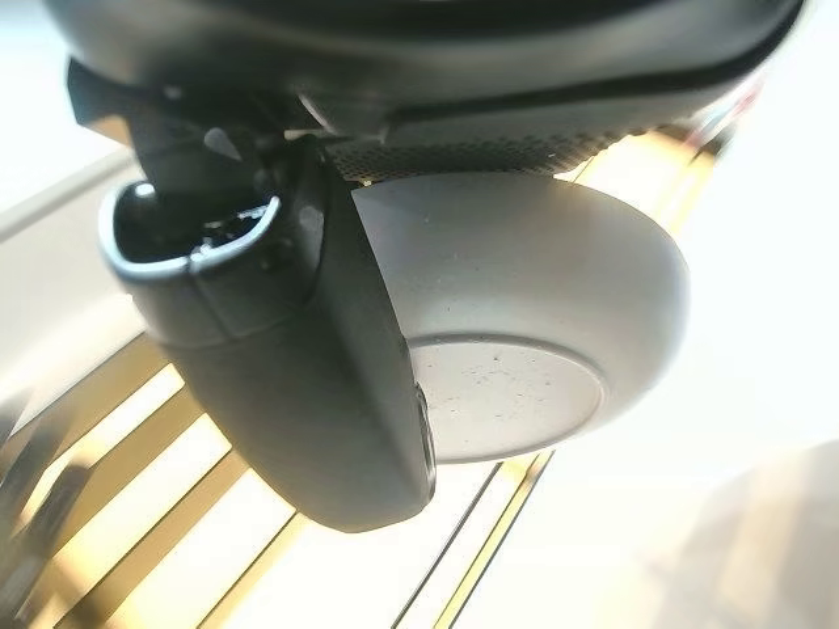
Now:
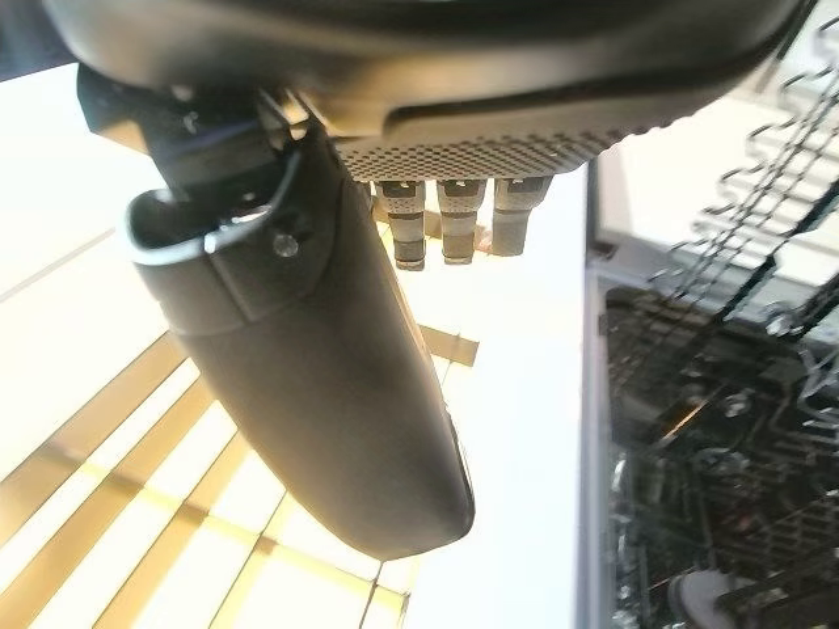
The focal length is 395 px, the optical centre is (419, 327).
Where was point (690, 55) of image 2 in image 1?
on the gripper
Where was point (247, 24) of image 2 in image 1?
on the gripper
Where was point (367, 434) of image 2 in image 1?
moved
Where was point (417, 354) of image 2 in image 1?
moved
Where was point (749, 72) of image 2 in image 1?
on the gripper
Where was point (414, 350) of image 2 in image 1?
moved
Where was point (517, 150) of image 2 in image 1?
on the gripper
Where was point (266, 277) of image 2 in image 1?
on the gripper
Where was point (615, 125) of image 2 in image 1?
on the gripper
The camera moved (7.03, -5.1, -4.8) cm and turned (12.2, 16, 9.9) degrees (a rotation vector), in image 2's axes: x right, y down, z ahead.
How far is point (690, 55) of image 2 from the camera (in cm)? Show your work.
In image 1: it moves with the camera, so can't triangulate
Depth by eye ≈ 4.8 cm
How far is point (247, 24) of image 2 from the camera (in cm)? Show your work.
In image 1: it moves with the camera, so can't triangulate
Depth by eye ≈ 4.0 cm
